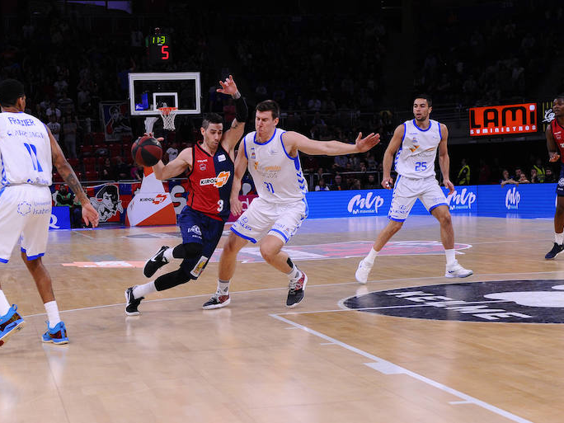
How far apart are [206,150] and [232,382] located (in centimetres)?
314

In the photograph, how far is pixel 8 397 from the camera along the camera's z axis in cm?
419

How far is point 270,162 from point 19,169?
7.99 feet

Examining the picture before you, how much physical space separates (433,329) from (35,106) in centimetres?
2241

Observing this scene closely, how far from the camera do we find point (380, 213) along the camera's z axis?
80.6ft

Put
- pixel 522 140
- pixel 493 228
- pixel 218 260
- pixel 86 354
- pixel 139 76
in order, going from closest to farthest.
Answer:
pixel 86 354
pixel 218 260
pixel 493 228
pixel 139 76
pixel 522 140

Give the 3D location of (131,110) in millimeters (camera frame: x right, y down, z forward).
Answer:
(-4309, -2881, 21765)

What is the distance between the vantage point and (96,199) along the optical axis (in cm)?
2246

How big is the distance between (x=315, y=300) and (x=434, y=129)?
2.83 meters

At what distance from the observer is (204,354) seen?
5.18m

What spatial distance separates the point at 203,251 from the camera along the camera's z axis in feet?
22.8

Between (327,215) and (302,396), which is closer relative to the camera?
(302,396)

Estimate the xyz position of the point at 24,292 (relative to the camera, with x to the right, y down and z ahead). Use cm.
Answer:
(-297, 93, 875)

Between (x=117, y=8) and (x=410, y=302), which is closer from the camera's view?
(x=410, y=302)

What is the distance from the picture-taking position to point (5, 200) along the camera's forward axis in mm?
5430

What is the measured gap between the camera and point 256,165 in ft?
23.6

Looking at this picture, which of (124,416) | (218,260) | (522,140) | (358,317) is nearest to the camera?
(124,416)

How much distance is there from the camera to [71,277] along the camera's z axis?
33.1 feet

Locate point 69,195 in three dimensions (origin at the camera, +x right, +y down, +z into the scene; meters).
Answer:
(-6.17, -0.48, 22.08)

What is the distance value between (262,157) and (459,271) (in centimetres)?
300

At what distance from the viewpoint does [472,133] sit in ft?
82.9

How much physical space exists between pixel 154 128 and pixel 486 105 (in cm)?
1122

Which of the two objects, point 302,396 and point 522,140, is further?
point 522,140
